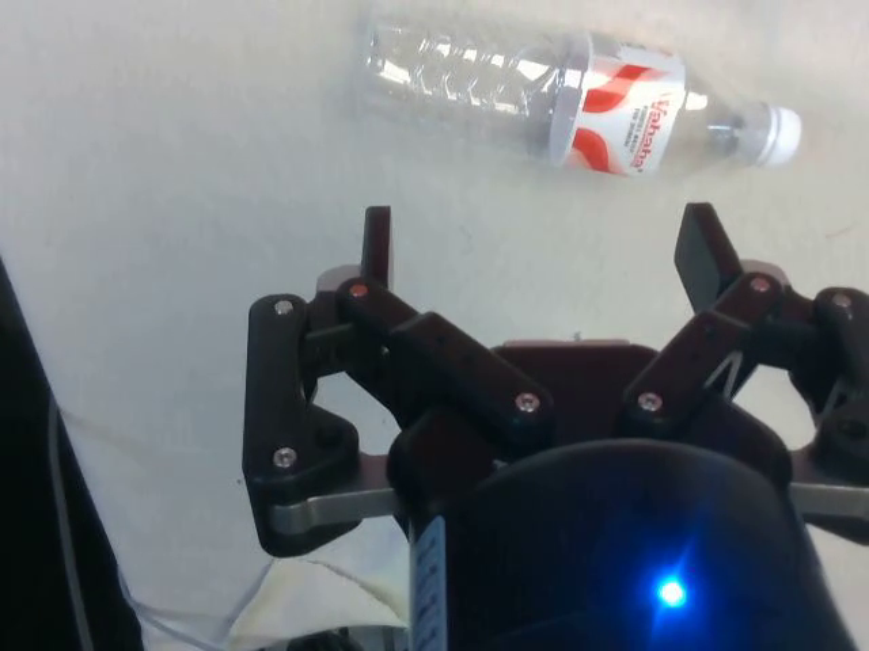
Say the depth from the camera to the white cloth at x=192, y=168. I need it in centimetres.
The camera is 49.3cm from the white cloth at x=192, y=168.
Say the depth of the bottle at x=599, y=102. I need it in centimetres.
The camera is 40.3cm from the bottle at x=599, y=102.
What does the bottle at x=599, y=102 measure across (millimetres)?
About 64mm across.
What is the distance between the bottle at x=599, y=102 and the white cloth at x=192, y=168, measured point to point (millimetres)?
242mm or so.
